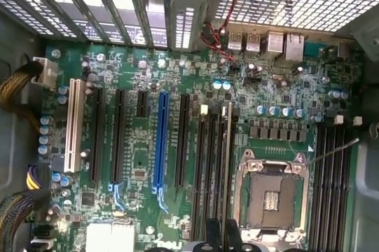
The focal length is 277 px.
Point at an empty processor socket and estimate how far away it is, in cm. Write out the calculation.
Location: (274, 195)
Edges: (269, 229), (273, 175)
Span in the image = √((273 - 269)² + (229 - 175)²) = 54 px
Physical span ≈ 5.5 cm
Depth = focal length · physical span / span in the image = 277 · 5.5 / 54 = 28.2 cm
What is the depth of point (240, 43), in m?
0.261
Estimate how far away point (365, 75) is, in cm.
28.7
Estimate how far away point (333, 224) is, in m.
0.287
